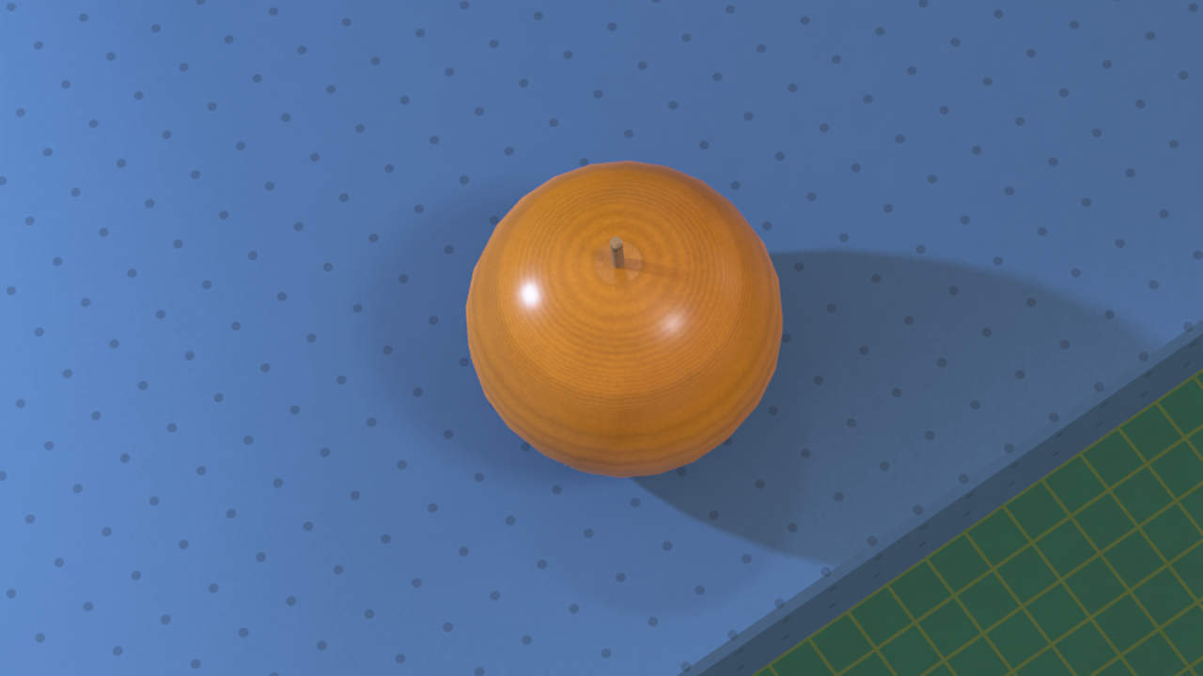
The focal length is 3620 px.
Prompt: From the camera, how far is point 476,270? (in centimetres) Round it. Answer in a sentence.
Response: As far as I can tell, point 476,270 is 74 cm from the camera.

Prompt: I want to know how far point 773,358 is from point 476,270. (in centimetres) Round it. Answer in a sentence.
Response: The real-world distance between point 773,358 and point 476,270 is approximately 6 cm.

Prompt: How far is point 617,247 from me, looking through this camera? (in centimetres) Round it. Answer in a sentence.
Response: Looking through the camera, point 617,247 is about 71 cm away.

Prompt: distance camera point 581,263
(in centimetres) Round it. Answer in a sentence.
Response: In this image, the depth of point 581,263 is roughly 72 cm.

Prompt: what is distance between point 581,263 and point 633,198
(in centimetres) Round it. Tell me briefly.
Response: Straight-line distance, point 581,263 to point 633,198: 2 cm.

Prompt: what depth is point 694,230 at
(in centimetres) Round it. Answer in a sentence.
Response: The depth of point 694,230 is 72 cm.

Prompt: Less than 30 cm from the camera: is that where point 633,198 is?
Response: no

